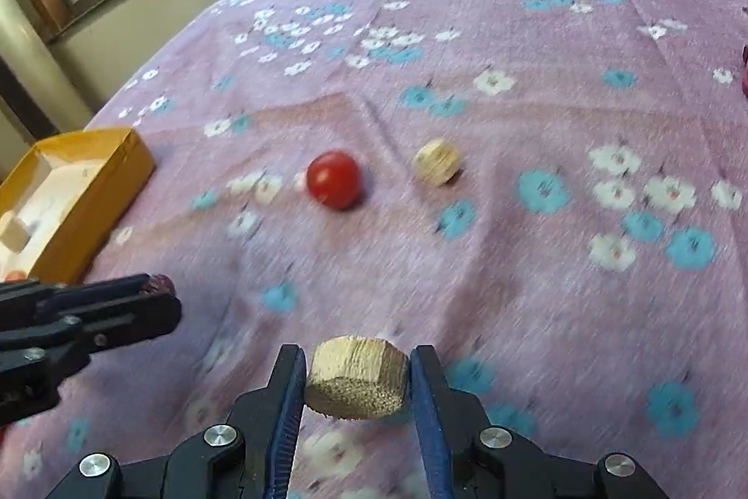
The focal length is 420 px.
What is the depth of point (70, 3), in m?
1.471
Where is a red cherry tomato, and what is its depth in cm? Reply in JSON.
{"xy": [334, 178], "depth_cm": 20.3}
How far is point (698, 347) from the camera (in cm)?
11.7
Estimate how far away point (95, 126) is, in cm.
46.9
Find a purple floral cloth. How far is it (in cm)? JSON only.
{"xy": [638, 271], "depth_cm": 14.5}
